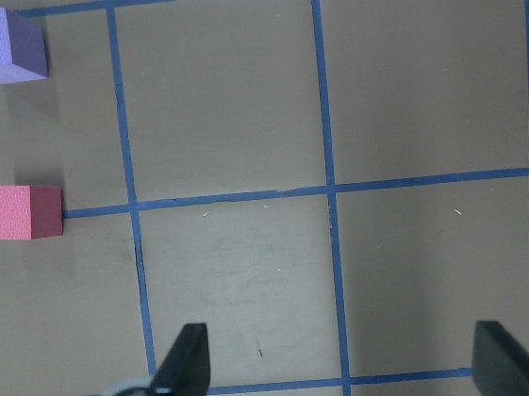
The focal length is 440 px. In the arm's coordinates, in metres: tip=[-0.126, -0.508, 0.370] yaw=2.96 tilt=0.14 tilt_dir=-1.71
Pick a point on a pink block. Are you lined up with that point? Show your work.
Pink block: at (29, 207)
Spot straight below the gripper: (327, 237)
Gap right in the image ~ -0.323 m
Gap up in the image ~ 0.040 m
Image right, in the arm's axes = (cos(yaw), sin(yaw)) = (cos(2.96), sin(2.96)) = (-0.984, 0.181)
Image up, in the arm's axes = (-sin(yaw), cos(yaw)) = (-0.181, -0.984)
Move = gap right * image right + gap up * image up = -0.323 * (-0.984, 0.181) + 0.040 * (-0.181, -0.984) = (0.311, -0.098) m
Target = tip + move = (-0.126, -0.508) + (0.311, -0.098) = (0.185, -0.606) m
Distance to move = sqrt(0.311**2 + (-0.098)**2) = 0.326 m
Lined up (within 0.02 m)? 0.326 >= 0.02, so no
